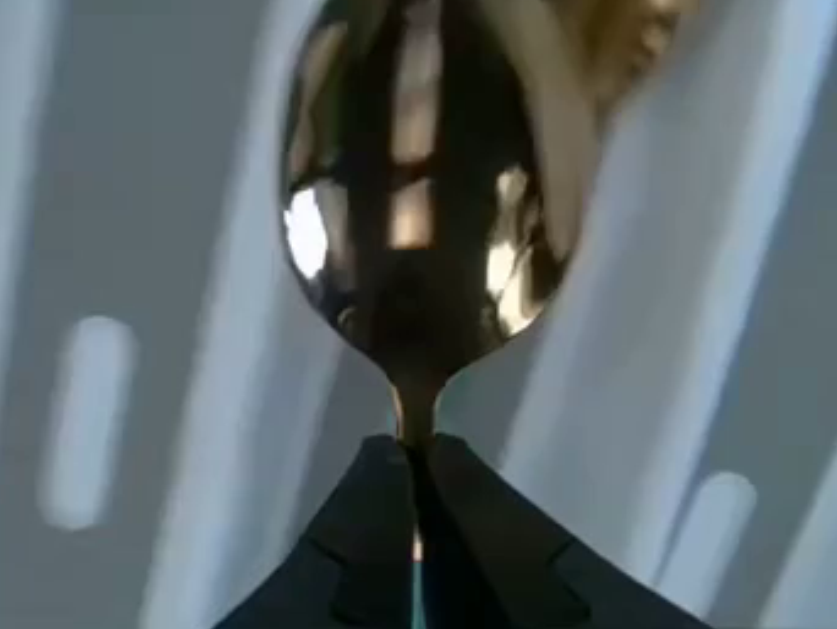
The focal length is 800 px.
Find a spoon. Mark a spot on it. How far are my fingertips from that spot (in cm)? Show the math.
Where the fingertips would meet: at (422, 474), depth ~ 10.9 cm
Spoon: at (449, 101), depth ~ 9.5 cm
Ahead = object depth - fingertip depth = 9.5 - 10.9 = -1.4 cm
Right of the fingertips ~ 0.2 cm
Down from the fingertips ~ -4.7 cm
Straight-line distance = sqrt(ahead**2 + right**2 + down**2) = sqrt((-1.4)**2 + 0.2**2 + (-4.7)**2) = 4.9 cm
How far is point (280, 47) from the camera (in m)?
0.13
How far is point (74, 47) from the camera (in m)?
0.13
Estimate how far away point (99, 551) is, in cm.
15.7
